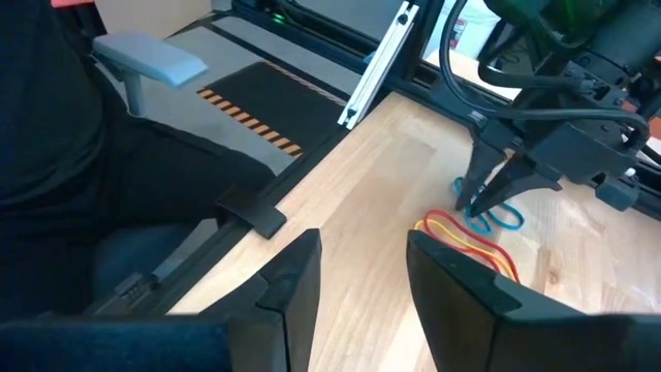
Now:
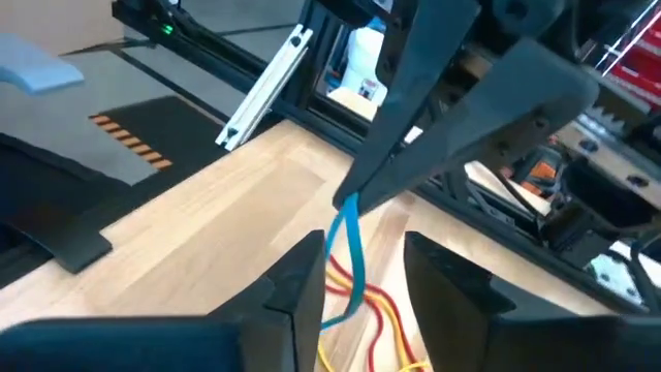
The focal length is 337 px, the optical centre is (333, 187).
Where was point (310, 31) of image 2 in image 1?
[416, 7]
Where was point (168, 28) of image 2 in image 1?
[279, 17]
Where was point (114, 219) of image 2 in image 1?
[281, 197]
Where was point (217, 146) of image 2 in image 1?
[339, 126]
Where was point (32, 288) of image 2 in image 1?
[246, 249]
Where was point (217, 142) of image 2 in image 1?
[339, 122]
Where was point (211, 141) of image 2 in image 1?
[334, 122]
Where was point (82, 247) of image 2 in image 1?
[269, 219]
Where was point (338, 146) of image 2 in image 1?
[442, 112]
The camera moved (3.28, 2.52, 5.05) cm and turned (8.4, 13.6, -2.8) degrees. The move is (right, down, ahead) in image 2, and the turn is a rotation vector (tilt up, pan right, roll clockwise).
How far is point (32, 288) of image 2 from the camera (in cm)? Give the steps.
Match in image 1: (246, 249)
Lens distortion: small
Without the rotation = (246, 249) rotated by (-8.4, -13.6, 2.8) degrees = (143, 304)
Disparity in x = 143 - 32 = 111 px
Pixels from centre = 143 - 333 = -190 px
Depth = (focal length * move right - pixels from centre * move ahead) / disparity = (337 * 3.28 - (-190) * 5.05) / 111 = (1105.36 - (-959.5)) / 111 = 2064.86 / 111 = 18.6 cm
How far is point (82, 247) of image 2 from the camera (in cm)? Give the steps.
Match in image 1: (269, 219)
Lens distortion: small
Without the rotation = (269, 219) rotated by (-8.4, -13.6, 2.8) degrees = (174, 269)
Disparity in x = 174 - 82 = 92 px
Pixels from centre = 174 - 333 = -159 px
Depth = (focal length * move right - pixels from centre * move ahead) / disparity = (337 * 3.28 - (-159) * 5.05) / 92 = (1105.36 - (-802.95)) / 92 = 1908.31 / 92 = 20.7 cm
